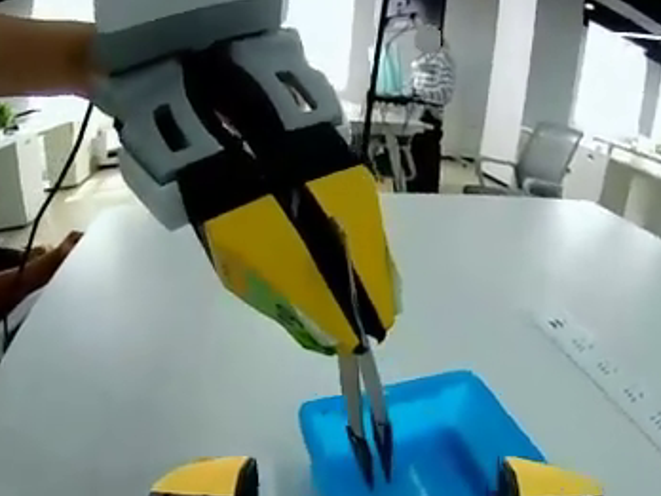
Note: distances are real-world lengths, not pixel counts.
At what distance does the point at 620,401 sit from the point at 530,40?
13.519 ft

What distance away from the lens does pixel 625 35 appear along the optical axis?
3692 millimetres

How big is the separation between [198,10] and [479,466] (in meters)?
0.292

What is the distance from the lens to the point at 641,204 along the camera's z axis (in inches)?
96.88

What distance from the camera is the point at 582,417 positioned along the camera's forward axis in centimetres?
26.4

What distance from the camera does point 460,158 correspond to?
162.23 inches

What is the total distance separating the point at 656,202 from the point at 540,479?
344.3 centimetres

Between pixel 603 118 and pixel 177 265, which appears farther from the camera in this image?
pixel 603 118

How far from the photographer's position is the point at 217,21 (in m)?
0.132

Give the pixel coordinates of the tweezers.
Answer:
(358, 428)

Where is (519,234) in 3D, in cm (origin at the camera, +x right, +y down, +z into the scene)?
(32.8, -2.8, 64.7)

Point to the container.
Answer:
(325, 455)

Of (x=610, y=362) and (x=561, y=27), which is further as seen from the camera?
(x=561, y=27)

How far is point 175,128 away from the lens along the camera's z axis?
0.120 metres

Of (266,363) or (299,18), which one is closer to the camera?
(266,363)

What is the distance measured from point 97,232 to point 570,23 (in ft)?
15.072

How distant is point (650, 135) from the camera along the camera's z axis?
416.9 cm

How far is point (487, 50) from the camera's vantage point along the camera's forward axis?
403.1 cm

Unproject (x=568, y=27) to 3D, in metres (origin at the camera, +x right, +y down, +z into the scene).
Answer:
(2.416, -2.438, 3.251)
